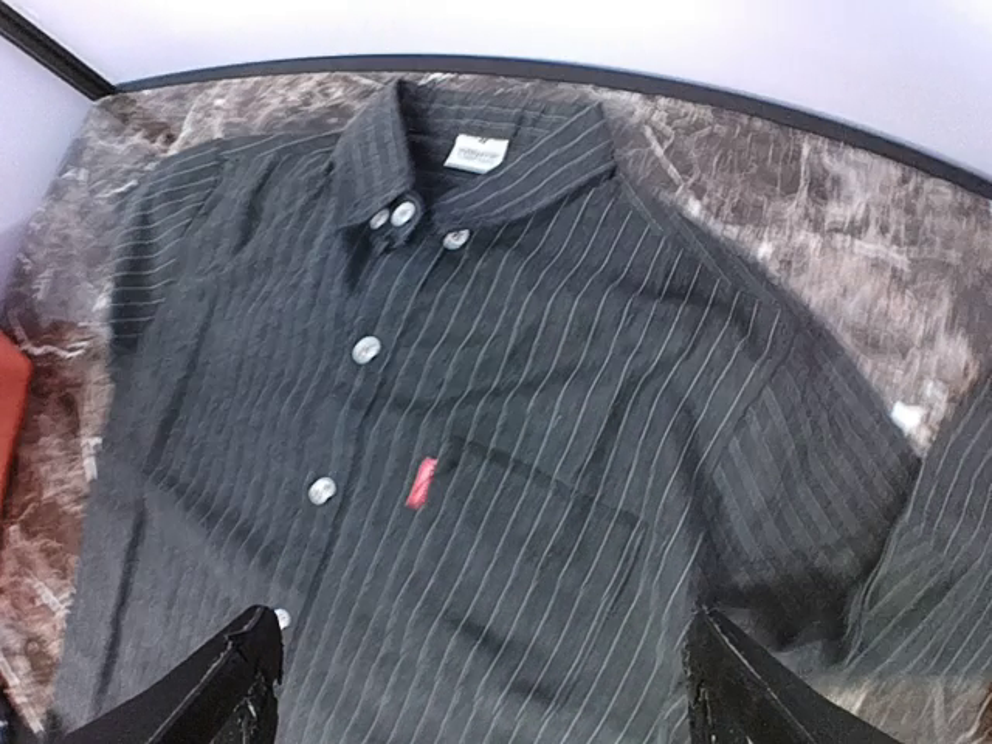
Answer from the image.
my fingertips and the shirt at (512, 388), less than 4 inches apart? No.
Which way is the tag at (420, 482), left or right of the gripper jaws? left
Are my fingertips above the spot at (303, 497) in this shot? No.
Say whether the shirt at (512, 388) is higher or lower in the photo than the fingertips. Higher.
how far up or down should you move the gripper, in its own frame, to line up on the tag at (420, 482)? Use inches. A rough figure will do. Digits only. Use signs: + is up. -3
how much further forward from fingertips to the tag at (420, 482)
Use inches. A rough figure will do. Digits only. 6
